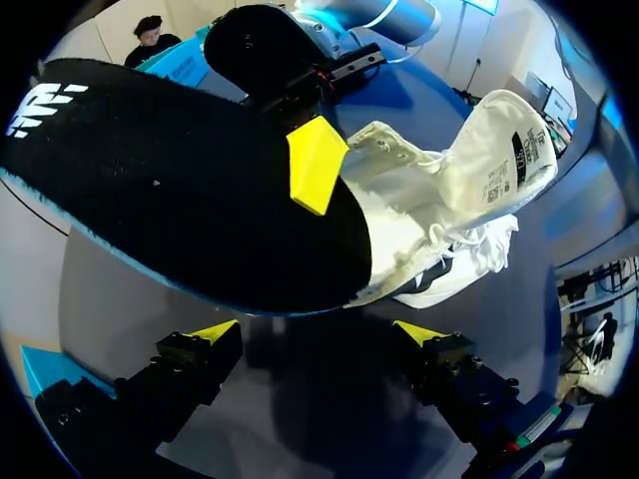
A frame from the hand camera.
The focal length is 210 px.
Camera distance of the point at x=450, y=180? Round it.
The camera is 5 inches from the point at x=450, y=180.
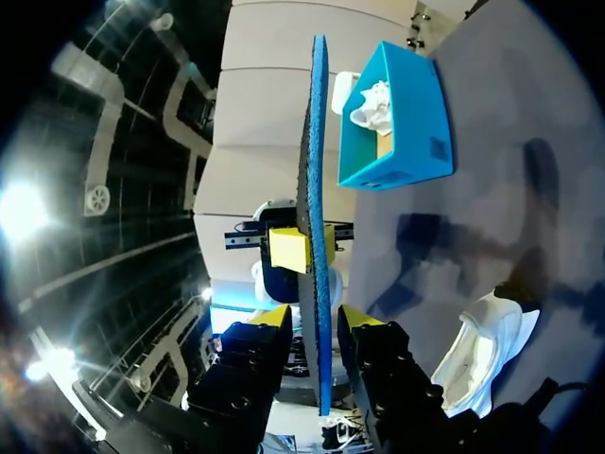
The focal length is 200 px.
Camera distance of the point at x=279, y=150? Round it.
The camera is 68 inches from the point at x=279, y=150.
